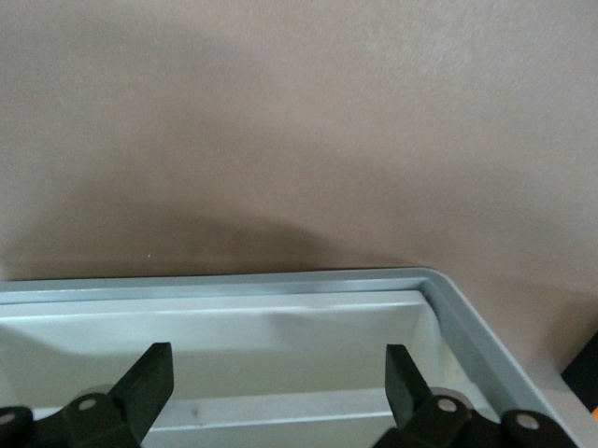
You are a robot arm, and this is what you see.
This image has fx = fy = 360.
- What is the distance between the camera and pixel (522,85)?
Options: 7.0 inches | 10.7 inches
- 7.0 inches
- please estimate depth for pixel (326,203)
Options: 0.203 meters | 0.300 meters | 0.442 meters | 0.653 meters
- 0.203 meters
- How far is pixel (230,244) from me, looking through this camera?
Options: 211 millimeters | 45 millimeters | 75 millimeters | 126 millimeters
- 211 millimeters
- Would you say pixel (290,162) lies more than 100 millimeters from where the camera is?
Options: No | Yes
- Yes
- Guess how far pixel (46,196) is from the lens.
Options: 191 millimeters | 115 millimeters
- 191 millimeters
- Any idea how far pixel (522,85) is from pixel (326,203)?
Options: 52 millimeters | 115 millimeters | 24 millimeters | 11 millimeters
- 115 millimeters
